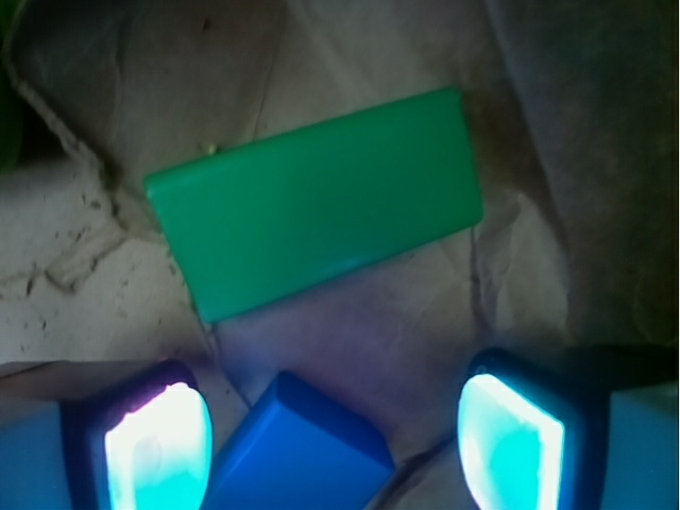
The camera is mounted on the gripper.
Let me know whether the spot at (374, 291) is farther from the camera than 50 millimeters.
=> yes
How much distance separates the camera from the spot at (294, 469) (millimetres)?
=> 83
camera to the spot at (181, 69) distance pls
Measure in millimetres.
=> 87
In this picture, how far from the camera is the spot at (142, 248) (millimetres)?
=> 85
So is the spot at (143, 264) further from the camera than 37 millimeters, would you say?
=> yes
